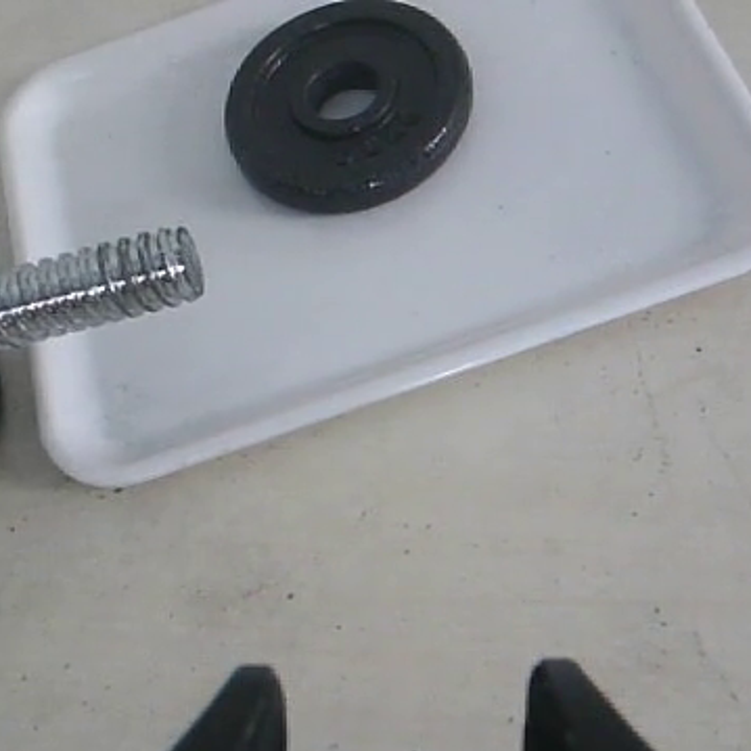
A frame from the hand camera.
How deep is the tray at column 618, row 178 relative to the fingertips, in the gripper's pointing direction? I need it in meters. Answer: 0.265 meters
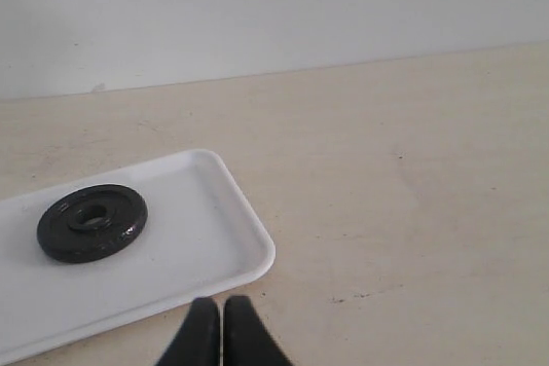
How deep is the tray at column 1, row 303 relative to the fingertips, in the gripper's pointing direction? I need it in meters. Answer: 0.231 meters
